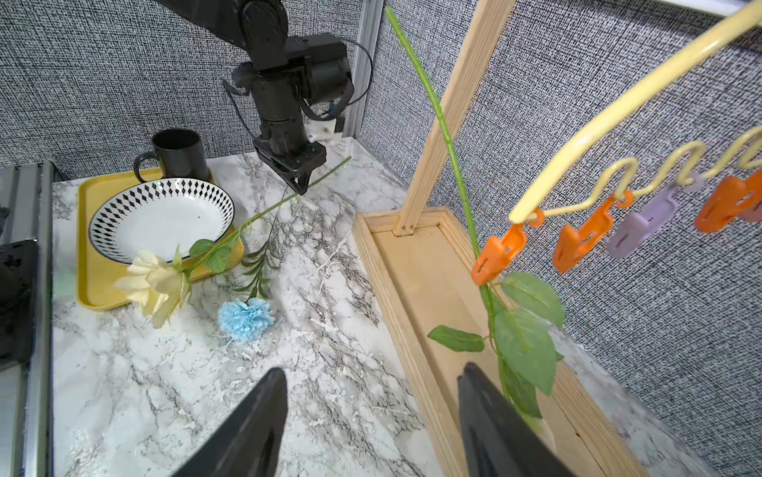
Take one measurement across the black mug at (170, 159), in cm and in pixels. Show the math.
True size ≈ 9.6 cm
Edges: (170, 129), (171, 177)
Size in the image = √((171 − 170)² + (177 − 129)²) = 48 px
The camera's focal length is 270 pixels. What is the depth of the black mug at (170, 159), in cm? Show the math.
Distance from the camera = focal length × true size / size in the image = 270 × 9.6 / 48 = 54.0 cm
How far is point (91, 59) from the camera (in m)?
0.503
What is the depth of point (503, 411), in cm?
7.2
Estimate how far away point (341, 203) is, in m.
0.674
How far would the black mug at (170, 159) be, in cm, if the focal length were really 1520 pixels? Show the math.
Distance from the camera = focal length × true size / size in the image = 1520 × 9.6 / 48 = 304.0 cm
